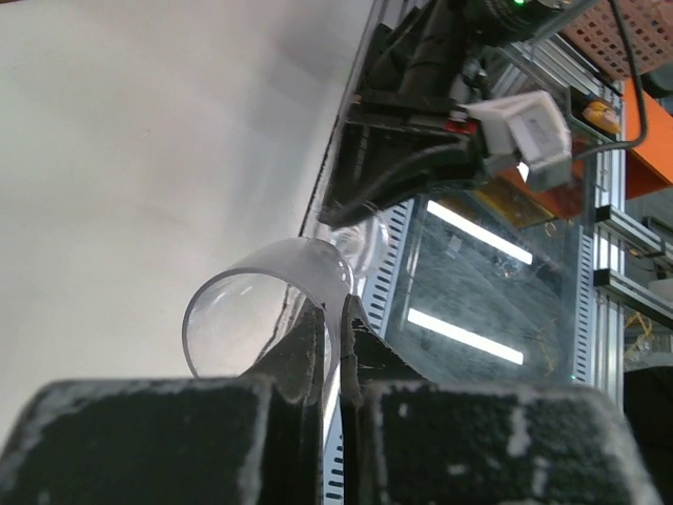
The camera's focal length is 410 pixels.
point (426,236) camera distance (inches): 20.9
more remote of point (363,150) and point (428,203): point (428,203)
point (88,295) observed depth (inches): 13.7
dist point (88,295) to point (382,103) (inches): 11.4
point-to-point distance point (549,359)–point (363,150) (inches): 18.2
